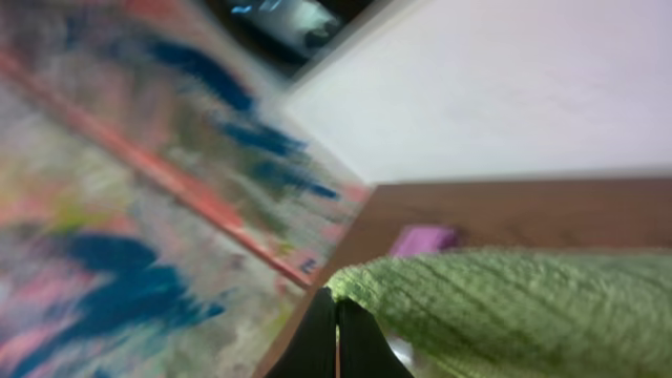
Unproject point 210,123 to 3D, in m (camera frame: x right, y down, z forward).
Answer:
(-0.386, -0.202, 1.073)

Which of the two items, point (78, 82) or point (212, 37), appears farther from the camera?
point (212, 37)

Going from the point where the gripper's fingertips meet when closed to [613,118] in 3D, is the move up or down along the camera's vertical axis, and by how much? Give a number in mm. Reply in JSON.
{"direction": "up", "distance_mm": 125}

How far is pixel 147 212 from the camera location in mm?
1019

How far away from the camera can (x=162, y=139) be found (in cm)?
102.3

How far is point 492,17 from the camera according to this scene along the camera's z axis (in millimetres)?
437

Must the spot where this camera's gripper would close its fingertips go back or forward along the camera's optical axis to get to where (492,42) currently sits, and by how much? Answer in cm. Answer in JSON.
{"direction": "forward", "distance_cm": 37.1}

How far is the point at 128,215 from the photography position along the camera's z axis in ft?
3.276

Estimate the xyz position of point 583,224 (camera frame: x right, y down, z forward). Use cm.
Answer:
(34.3, 5.0, 46.2)

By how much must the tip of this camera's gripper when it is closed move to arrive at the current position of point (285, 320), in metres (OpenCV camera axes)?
(-0.167, 0.431, 1.092)

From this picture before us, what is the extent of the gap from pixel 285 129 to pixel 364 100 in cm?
43.0

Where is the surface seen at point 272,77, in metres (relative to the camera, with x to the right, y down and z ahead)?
(-0.200, -0.366, 1.128)

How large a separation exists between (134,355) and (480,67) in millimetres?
1178

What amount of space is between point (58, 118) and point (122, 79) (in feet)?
0.642

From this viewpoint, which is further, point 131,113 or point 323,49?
point 131,113

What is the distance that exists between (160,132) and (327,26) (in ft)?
1.949

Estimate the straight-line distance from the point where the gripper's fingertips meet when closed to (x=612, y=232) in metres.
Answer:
0.485

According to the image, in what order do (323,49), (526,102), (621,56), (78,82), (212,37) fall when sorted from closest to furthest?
(621,56), (526,102), (323,49), (78,82), (212,37)

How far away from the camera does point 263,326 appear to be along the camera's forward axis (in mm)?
1159

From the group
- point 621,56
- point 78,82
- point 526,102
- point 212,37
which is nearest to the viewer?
point 621,56

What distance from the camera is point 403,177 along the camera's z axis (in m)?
0.988

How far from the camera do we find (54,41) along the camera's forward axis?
91.1 centimetres

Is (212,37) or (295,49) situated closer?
(295,49)

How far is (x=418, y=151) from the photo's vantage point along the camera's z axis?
2.694 ft

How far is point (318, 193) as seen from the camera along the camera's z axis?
1.227 meters

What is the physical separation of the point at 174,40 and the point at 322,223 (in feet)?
2.473

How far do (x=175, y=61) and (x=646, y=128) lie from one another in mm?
1098
